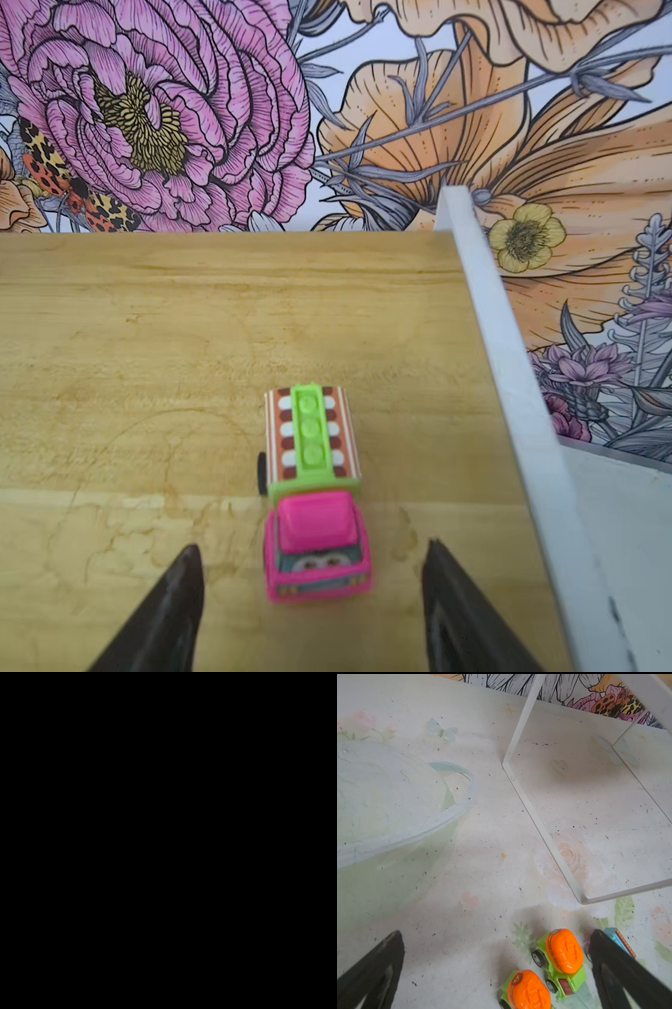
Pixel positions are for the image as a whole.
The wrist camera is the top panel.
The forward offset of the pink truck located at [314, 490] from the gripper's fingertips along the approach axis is 0.5 inches.
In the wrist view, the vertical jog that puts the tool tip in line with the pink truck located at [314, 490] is 0.3 inches up.
